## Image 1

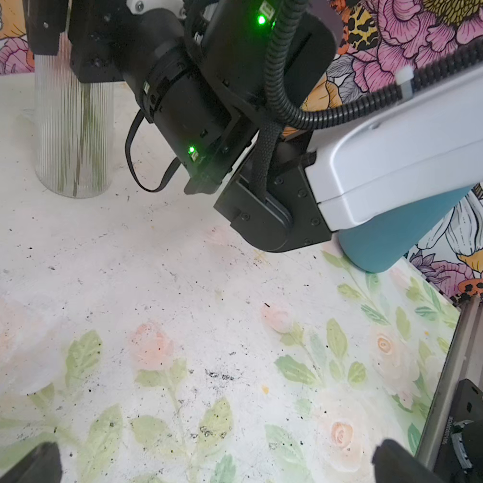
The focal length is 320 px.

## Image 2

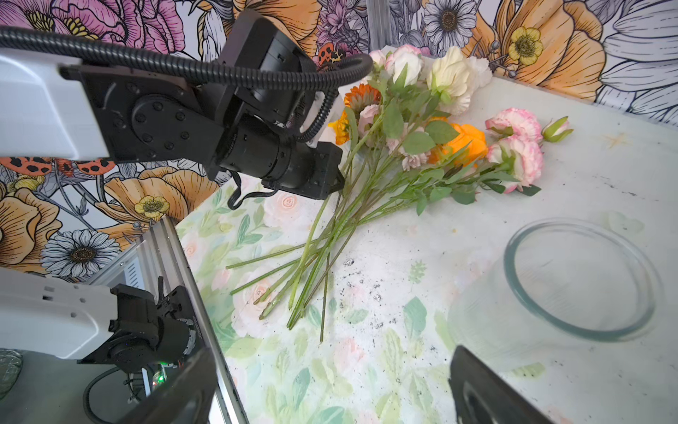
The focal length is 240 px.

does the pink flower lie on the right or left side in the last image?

Right.

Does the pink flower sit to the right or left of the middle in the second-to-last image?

Left.

